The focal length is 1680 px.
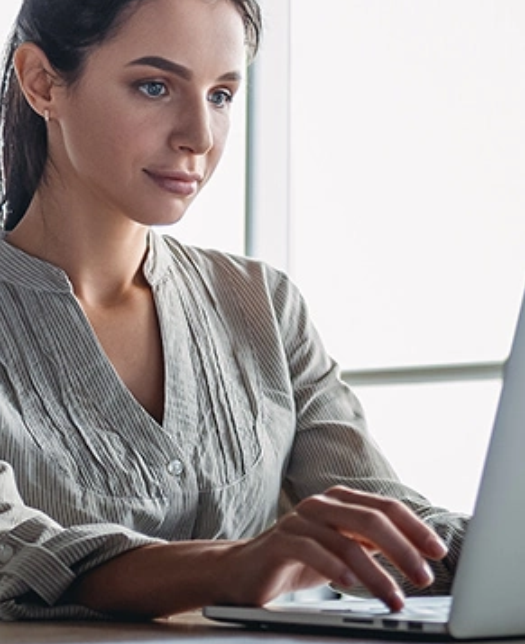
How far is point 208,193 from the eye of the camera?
15.5ft

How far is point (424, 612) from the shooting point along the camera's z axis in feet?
3.79

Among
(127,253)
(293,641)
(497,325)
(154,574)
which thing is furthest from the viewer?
(497,325)

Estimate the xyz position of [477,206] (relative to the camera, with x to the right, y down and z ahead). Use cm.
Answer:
(53, -28, 409)

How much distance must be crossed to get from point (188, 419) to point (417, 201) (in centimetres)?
251

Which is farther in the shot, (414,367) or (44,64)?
(414,367)

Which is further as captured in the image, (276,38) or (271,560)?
(276,38)

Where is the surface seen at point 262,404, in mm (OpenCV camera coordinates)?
(0, 92, 1875)

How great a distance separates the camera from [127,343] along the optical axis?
6.00 feet

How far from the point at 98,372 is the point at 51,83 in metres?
0.41

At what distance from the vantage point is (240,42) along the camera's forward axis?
1.93 metres

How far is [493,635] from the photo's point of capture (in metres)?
1.02

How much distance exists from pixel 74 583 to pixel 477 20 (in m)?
3.02

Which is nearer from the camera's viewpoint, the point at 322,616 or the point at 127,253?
the point at 322,616

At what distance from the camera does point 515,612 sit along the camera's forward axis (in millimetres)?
1021

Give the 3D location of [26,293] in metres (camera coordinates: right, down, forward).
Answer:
(-0.25, -0.03, 1.76)

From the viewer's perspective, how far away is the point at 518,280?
158 inches

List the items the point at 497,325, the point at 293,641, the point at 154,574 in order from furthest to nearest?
1. the point at 497,325
2. the point at 154,574
3. the point at 293,641

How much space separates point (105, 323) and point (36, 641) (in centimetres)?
85

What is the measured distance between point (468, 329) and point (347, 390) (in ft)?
6.95

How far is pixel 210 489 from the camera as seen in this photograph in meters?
1.74

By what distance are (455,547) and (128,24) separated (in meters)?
0.72

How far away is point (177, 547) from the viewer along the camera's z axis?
1.26m
